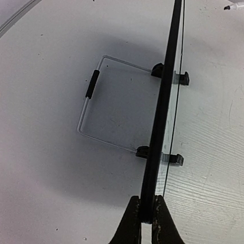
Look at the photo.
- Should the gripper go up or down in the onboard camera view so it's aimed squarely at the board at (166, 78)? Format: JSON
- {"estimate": "up"}
